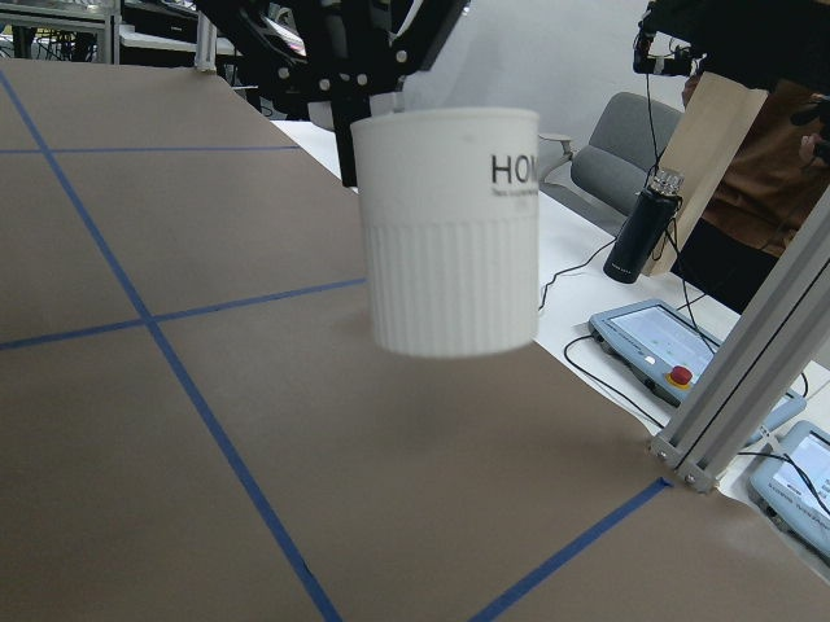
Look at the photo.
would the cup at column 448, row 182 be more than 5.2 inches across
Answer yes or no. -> No.
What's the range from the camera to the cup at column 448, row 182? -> Around 10.2 inches.
